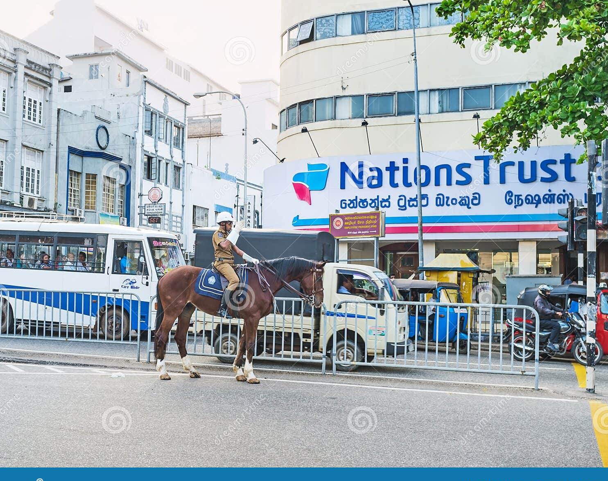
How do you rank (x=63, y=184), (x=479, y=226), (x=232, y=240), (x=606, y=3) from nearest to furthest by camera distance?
1. (x=232, y=240)
2. (x=606, y=3)
3. (x=479, y=226)
4. (x=63, y=184)

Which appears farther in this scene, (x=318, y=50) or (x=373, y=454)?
(x=318, y=50)

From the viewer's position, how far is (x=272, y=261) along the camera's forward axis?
10.4 metres

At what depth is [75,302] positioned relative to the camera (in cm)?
1282

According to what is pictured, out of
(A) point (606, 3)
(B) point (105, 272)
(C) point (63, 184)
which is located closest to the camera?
(A) point (606, 3)

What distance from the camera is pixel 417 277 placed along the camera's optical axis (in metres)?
20.7

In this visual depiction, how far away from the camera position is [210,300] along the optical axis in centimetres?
1028

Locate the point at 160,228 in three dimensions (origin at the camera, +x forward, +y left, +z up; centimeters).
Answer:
(4512, 984, 83)

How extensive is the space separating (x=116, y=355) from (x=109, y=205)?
29101 mm

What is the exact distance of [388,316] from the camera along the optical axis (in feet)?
36.7

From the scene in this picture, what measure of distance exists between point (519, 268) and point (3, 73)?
2483 centimetres

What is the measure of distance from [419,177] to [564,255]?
22.1ft

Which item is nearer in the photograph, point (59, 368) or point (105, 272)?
point (59, 368)

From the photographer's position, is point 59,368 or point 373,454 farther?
point 59,368

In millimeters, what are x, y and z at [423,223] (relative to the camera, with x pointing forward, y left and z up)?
(25477, -4630, 639)

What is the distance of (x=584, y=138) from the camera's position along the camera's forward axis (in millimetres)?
14440

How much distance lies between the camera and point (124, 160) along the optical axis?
1650 inches

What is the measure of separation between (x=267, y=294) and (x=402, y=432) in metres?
3.95

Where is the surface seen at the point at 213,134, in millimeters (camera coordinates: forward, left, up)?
(62699, 8633, 10014)

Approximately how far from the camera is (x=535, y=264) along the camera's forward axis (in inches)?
962

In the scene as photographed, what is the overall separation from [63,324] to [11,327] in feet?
3.55

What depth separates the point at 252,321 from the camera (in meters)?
10.1

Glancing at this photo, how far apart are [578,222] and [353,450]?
6.71m
